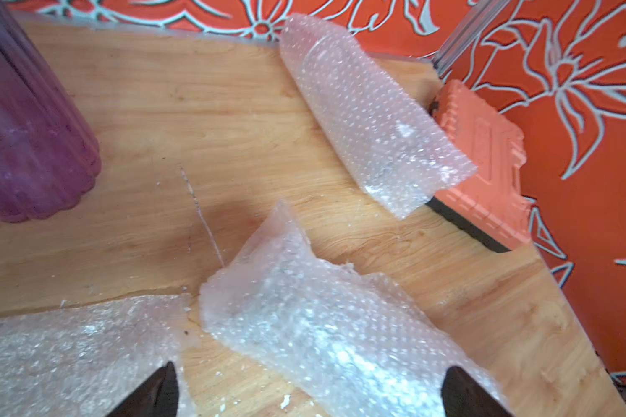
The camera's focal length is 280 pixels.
If this photo were printed on thin paper and viewed from the front, which side would the translucent purple vase be on, right or left?
=> left
If arms enter from the left and right edges of the photo and the nearer arm always does the grasp, should the left arm take the translucent purple vase?
=> yes
Where would you grab the orange plastic case seen at (488, 201), its left or right side, to pull it in toward the middle of the image?
=> left
